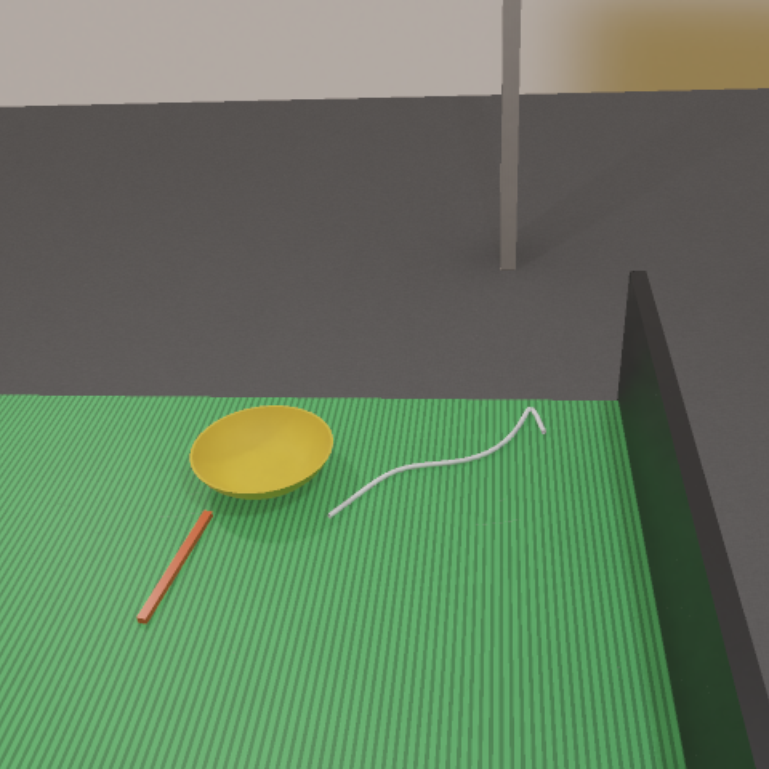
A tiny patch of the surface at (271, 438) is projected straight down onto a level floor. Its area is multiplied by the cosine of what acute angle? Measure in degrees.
33
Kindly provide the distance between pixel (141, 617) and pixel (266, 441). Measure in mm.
304
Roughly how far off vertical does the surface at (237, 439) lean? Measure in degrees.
50
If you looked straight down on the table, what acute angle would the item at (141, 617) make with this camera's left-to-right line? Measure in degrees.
75
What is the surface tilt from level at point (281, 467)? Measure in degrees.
0
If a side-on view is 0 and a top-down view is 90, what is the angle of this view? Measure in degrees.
34
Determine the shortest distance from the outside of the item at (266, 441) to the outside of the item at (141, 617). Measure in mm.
23
